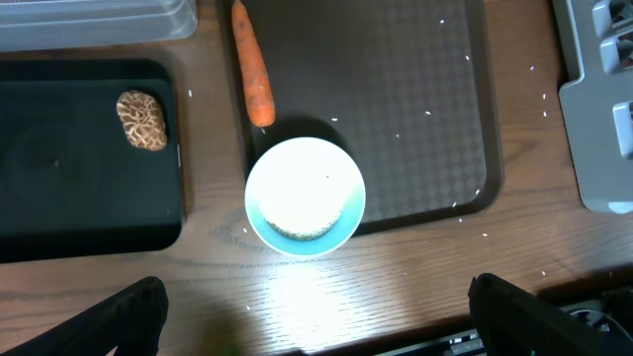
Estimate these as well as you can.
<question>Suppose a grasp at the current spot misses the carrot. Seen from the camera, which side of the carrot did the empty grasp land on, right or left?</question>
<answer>Right.</answer>
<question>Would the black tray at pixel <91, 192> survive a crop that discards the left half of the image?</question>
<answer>No.</answer>
